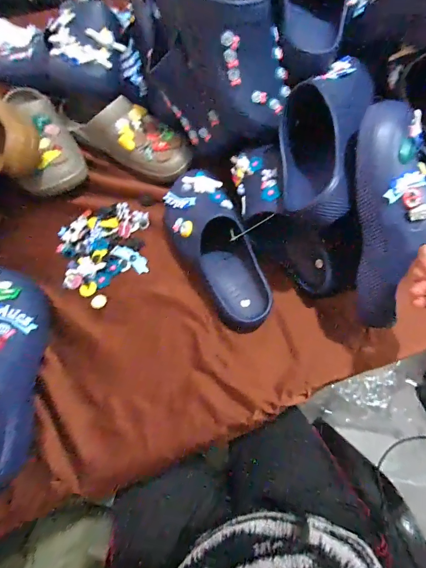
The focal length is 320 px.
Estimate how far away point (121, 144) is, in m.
0.537
